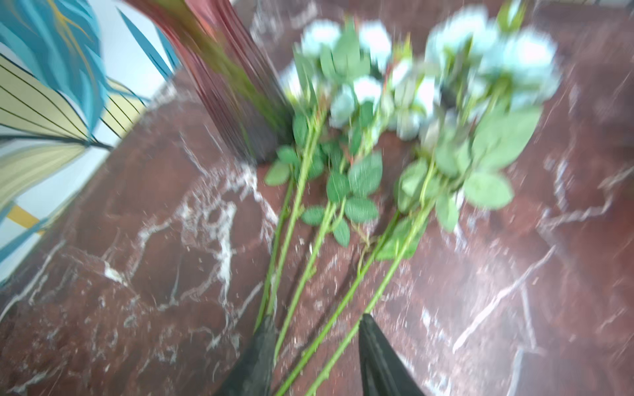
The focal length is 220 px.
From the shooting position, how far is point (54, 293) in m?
0.309

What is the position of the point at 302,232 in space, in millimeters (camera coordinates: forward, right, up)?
(283, -17, -42)

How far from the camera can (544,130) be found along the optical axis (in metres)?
0.277

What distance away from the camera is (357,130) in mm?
266

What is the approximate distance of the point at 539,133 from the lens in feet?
0.910

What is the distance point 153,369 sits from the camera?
0.254 metres

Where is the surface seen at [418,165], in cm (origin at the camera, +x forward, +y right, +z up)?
(22.4, 10.3, 3.0)

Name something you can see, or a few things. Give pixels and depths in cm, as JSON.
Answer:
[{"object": "blooms", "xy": [525, 65], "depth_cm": 20.7}, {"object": "vase", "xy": [233, 86], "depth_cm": 21.8}]

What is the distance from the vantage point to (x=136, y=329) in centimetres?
27.3

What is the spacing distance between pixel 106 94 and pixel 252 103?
342mm

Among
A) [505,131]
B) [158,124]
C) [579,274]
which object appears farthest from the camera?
[158,124]

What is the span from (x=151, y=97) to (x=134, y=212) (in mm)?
223

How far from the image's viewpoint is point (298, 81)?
0.979 ft

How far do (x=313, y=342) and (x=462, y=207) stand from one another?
221 millimetres

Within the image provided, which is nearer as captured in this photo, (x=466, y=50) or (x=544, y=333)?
(x=544, y=333)

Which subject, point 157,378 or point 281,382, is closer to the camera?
point 281,382

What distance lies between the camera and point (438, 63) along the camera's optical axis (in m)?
0.261

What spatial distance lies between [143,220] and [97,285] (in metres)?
0.096
